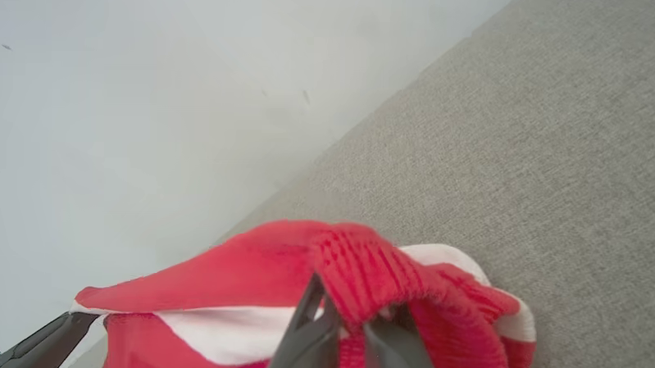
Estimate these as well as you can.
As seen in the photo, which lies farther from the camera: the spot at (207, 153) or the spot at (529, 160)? the spot at (207, 153)
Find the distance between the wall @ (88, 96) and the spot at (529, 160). about 436 mm
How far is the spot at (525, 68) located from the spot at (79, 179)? about 500 mm
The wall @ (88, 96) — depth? about 437 mm
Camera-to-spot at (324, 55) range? about 417 mm
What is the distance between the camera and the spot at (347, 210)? about 219 mm
